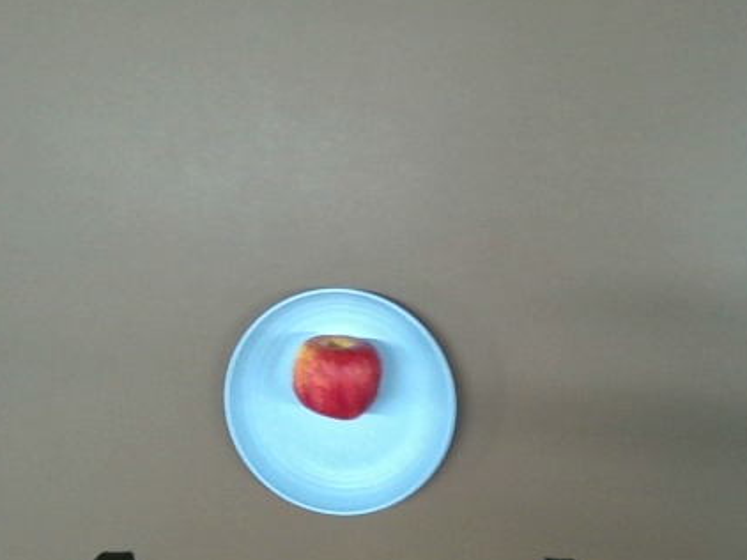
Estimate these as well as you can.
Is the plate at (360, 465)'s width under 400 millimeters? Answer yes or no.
Yes
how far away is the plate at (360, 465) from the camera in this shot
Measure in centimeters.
About 61 centimeters
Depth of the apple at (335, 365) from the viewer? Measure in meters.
About 0.54 meters
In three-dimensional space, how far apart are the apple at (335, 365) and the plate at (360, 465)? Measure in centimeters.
About 12 centimeters
